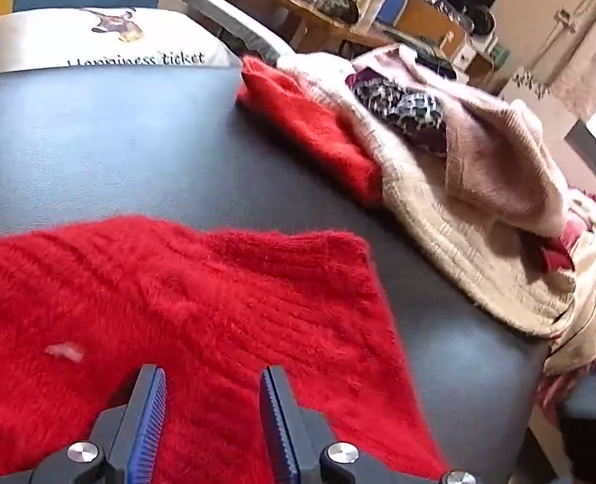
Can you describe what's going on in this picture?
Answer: A gripper with two dark fingers is positioned over a fuzzy red knitted garment lying on a dark, shiny surface. A pile of red, cream and pink clothes sits at the right, and a white item with printed words is at the top left. Behind them is a cluttered area with assorted things on wooden furniture.
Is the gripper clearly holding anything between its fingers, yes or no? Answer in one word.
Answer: No
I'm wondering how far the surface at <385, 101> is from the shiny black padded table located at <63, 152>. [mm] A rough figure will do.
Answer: Approximately 341 mm.
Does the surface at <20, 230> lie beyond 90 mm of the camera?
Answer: Yes.
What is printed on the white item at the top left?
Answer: It shows a brown animal's head above the words "Happiness ticket".
